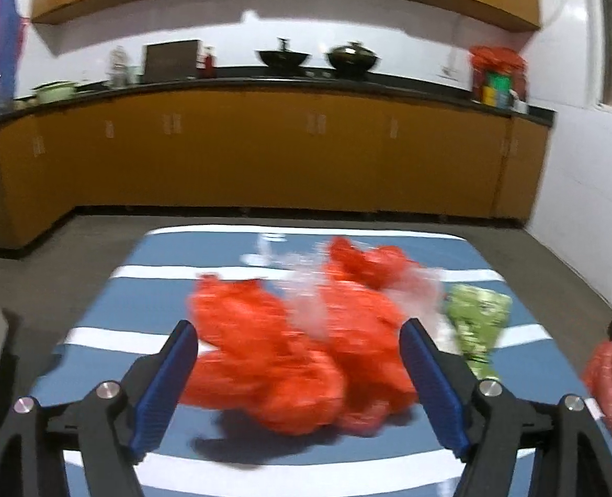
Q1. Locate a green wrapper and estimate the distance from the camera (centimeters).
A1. (477, 321), 30.9 cm

